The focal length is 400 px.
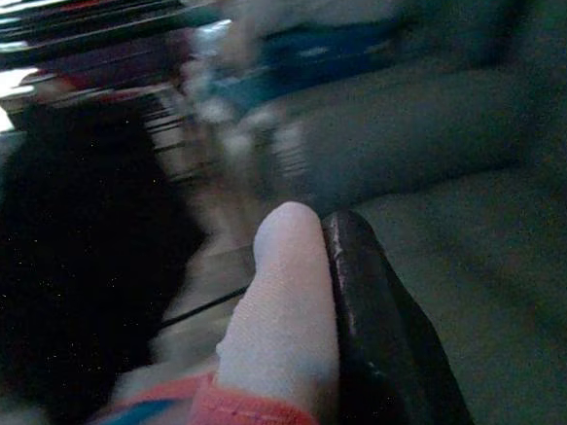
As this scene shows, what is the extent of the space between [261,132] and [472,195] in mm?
500

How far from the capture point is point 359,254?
7.6 centimetres

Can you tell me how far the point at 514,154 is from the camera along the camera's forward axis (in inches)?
32.19

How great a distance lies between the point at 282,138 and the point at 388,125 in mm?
217

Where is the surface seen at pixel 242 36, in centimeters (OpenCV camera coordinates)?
(-10.2, -43.5, 94.7)

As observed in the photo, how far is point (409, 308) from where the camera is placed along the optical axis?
0.223ft

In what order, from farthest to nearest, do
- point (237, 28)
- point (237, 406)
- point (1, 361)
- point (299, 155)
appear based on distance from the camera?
1. point (237, 28)
2. point (299, 155)
3. point (1, 361)
4. point (237, 406)

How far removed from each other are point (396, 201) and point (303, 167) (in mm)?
190

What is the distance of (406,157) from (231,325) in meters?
0.753

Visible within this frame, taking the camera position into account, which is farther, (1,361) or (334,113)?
(334,113)

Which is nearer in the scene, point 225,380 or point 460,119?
point 225,380

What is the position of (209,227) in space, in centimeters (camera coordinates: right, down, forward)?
(-14.5, 2.7, 75.9)

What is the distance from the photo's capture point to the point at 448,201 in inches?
29.41

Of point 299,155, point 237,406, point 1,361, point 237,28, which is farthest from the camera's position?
point 237,28

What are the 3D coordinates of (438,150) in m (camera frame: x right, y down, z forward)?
(0.310, -0.126, 0.775)

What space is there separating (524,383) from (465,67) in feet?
2.562

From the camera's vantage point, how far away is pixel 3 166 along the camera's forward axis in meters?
0.444

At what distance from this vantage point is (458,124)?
2.559 feet

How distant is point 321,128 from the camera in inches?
30.56

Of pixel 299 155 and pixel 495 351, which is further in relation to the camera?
pixel 299 155

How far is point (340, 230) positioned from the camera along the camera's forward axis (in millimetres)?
86

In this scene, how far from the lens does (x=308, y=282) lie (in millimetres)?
69

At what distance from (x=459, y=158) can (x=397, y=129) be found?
146 mm
